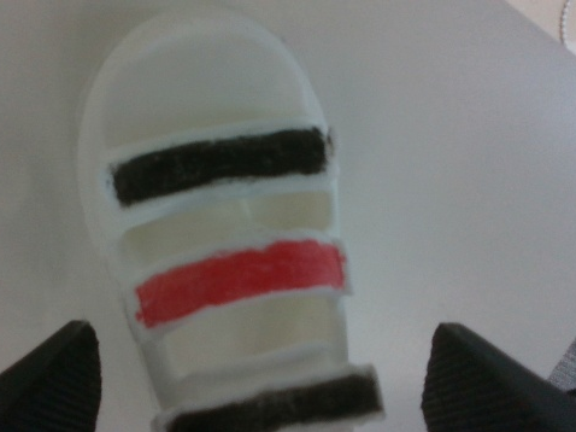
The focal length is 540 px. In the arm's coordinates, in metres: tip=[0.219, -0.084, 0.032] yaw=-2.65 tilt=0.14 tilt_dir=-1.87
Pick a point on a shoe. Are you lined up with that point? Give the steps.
Shoe: at (216, 206)
Where the gripper would land: (265, 361)
Offset right in the picture ~ -0.011 m
Offset up in the picture ~ 0.035 m
Picture right, in the arm's axes = (cos(yaw), sin(yaw)) = (cos(-2.65), sin(-2.65)) = (-0.882, -0.472)
Picture up, in the arm's axes = (-sin(yaw), cos(yaw)) = (0.472, -0.882)
Move = offset right * picture right + offset up * picture up = -0.011 * (-0.882, -0.472) + 0.035 * (0.472, -0.882) = (0.026, -0.026) m
Goal = tip + move = (0.219, -0.084) + (0.026, -0.026) = (0.245, -0.110) m
Length of the move = sqrt(0.026**2 + (-0.026)**2) = 0.037 m
Lined up (within 0.02 m)? 0.037 >= 0.02, so no
